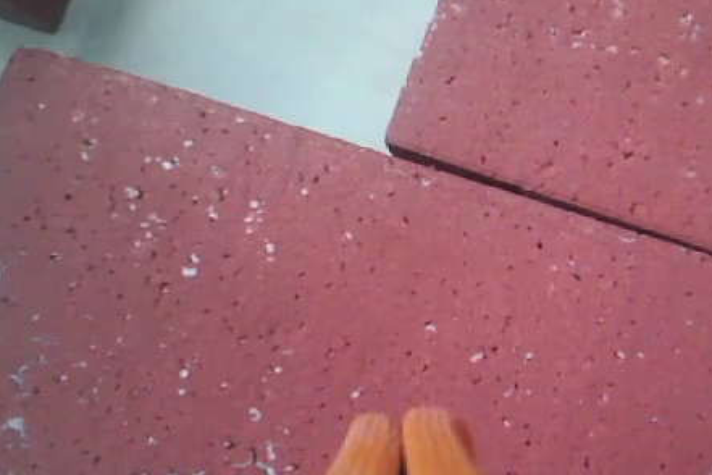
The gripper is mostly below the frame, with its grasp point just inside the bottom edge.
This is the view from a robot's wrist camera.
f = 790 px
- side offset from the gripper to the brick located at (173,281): 6 centimetres to the left
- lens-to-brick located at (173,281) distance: 21 centimetres
